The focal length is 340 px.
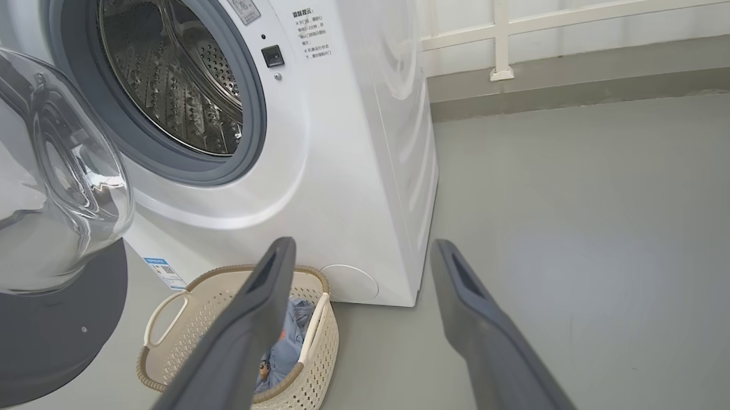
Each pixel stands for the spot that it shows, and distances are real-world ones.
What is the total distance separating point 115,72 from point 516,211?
78.0 cm

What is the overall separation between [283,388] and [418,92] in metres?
0.532

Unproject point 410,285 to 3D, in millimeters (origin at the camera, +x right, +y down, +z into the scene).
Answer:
(71, 127, 547)

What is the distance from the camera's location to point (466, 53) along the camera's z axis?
44.01 inches

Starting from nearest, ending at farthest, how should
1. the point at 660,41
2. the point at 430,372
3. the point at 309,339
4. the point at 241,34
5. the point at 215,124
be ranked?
the point at 241,34
the point at 309,339
the point at 430,372
the point at 215,124
the point at 660,41

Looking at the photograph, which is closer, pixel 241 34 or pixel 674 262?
pixel 241 34

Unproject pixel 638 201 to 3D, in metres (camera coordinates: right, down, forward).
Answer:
(0.526, -0.007, 0.660)

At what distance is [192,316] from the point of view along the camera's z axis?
0.577 metres

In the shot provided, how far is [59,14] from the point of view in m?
0.389

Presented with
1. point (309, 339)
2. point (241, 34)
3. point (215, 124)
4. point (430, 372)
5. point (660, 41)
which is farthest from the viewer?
point (660, 41)

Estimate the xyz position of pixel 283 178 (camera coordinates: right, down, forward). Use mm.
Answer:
(-116, -37, 485)

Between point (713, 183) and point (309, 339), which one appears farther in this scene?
point (713, 183)

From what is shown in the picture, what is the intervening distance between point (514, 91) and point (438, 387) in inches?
34.48

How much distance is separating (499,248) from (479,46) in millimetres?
750

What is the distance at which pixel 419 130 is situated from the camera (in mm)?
639

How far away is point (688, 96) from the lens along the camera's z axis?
2.949ft

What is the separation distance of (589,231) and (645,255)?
0.304 ft

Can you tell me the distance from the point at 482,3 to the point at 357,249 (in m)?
0.906

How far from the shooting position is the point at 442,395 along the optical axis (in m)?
0.480

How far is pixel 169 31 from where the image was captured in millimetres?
590

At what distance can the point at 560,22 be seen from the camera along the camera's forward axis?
0.962 metres

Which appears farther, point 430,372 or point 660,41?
point 660,41

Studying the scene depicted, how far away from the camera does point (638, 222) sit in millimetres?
622
